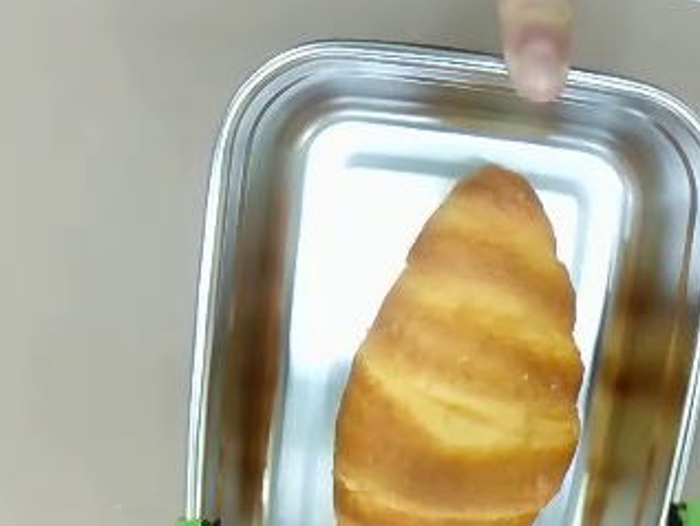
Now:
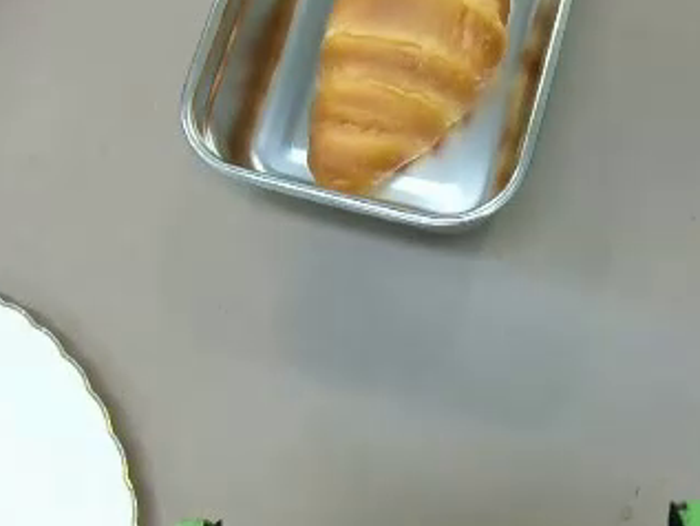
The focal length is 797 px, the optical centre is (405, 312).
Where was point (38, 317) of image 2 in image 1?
out of view
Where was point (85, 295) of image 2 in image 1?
out of view
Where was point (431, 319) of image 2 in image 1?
out of view
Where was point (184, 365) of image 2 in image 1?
out of view
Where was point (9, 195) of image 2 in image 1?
out of view
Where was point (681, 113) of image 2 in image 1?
out of view
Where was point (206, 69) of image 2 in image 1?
out of view
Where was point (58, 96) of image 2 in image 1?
out of view
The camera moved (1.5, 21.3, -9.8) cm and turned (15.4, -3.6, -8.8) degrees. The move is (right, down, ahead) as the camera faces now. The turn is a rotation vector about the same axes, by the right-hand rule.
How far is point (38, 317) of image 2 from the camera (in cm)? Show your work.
Same point in image 1: out of view, so can't triangulate
Estimated depth ~ 33.1 cm
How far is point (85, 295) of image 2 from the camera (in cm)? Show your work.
Same point in image 1: out of view, so can't triangulate
Estimated depth ~ 33.1 cm
